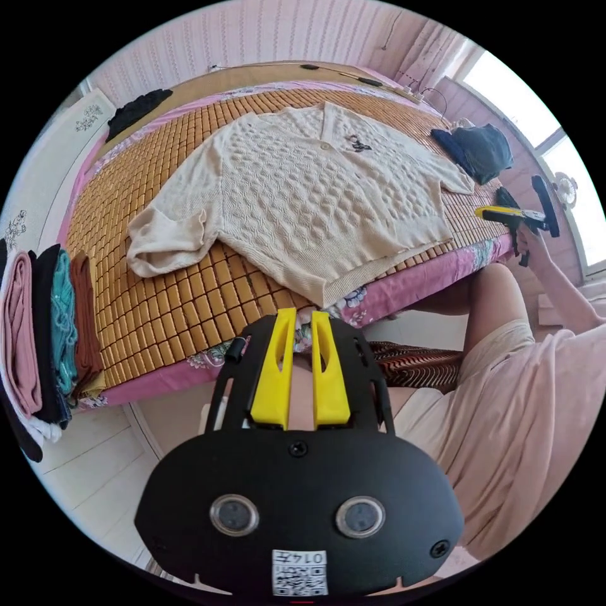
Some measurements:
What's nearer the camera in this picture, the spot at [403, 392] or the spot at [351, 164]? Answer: the spot at [403, 392]
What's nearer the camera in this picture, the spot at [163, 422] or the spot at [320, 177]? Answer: the spot at [320, 177]
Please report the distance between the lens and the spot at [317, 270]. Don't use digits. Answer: twenty-seven centimetres
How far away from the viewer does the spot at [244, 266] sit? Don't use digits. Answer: twenty-seven centimetres
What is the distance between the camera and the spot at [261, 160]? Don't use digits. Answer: twenty-eight centimetres
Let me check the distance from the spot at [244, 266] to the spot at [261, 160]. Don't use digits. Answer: twenty-four centimetres
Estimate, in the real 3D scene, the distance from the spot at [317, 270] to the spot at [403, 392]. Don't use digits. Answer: twenty-five centimetres
